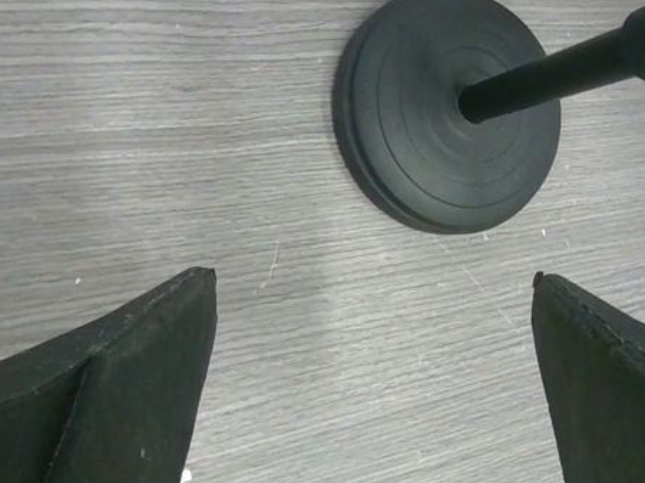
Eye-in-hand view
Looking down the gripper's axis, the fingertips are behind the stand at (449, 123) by 11.5 cm.
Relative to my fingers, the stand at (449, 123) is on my right.
